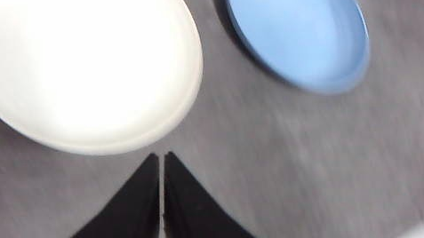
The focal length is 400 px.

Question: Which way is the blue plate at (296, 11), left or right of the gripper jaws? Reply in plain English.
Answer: Relative to the gripper, the blue plate at (296, 11) is on the right.

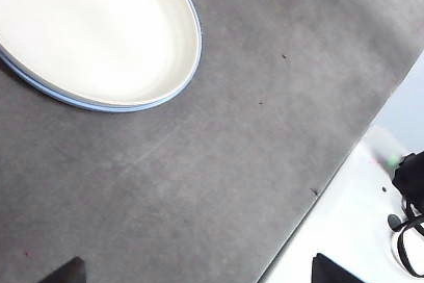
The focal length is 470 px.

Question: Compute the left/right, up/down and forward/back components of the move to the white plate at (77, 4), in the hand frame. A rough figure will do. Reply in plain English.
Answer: The fingertips will meet the white plate at (77, 4) after a gripper-frame move of 11 cm left, 5 cm up and 34 cm forward.

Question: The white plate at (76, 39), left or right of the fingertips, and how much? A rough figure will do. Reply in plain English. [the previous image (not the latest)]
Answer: The side offset from the fingertips to the white plate at (76, 39) works out to 8 cm left.

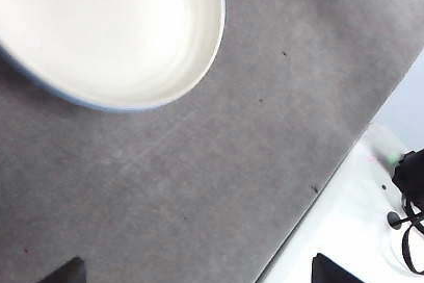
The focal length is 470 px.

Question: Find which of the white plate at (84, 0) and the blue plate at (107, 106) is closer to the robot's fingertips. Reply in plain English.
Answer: For the white plate at (84, 0) versus the blue plate at (107, 106), the item nearer the tool tip is the blue plate.

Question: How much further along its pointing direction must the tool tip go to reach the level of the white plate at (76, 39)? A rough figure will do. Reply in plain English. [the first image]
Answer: The forward offset of the white plate at (76, 39) from the gripper's fingertips along the tool axis is 23 cm.

